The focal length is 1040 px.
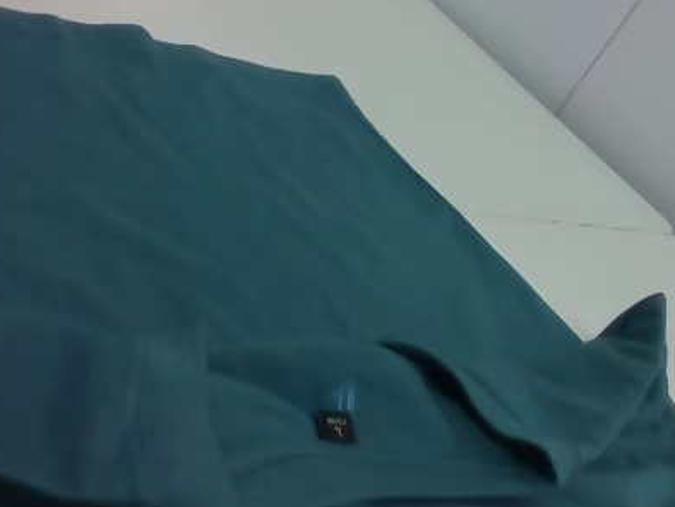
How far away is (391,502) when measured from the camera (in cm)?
37.6

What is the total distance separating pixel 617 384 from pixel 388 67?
15.30 inches

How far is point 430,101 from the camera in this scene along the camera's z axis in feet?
2.65

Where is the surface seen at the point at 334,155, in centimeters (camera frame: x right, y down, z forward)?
(-0.2, -5.8, 60.9)

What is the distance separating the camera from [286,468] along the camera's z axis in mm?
360

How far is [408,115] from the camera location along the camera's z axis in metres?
0.75

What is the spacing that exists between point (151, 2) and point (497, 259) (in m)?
0.27

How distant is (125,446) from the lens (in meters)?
0.31

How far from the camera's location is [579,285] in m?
0.66

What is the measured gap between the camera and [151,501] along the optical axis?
0.30 m

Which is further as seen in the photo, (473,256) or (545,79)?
(545,79)

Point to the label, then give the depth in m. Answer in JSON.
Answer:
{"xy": [334, 425], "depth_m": 0.378}

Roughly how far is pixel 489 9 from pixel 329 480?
2.623ft

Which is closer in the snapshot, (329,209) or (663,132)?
(329,209)

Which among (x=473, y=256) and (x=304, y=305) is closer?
(x=304, y=305)

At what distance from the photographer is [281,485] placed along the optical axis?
353 millimetres

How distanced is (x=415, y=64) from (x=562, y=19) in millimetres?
225

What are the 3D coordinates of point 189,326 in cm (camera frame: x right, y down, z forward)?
(-5.6, 2.7, 39.7)
